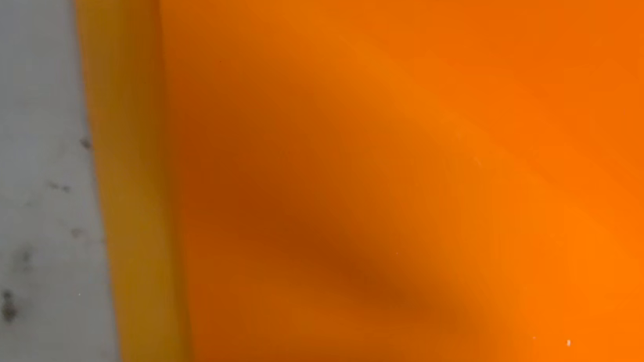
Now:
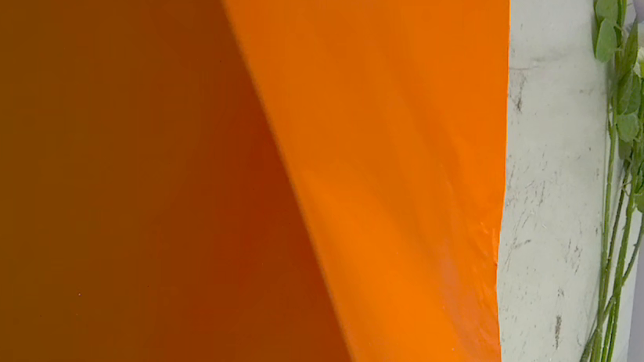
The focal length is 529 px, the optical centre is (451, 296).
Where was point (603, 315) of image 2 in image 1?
out of view
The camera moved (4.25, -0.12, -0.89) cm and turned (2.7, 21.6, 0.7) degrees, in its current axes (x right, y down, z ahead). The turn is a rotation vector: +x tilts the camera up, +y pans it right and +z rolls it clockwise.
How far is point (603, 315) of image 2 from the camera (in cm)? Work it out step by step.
In image 1: out of view, so can't triangulate
Estimated depth ~ 57.5 cm
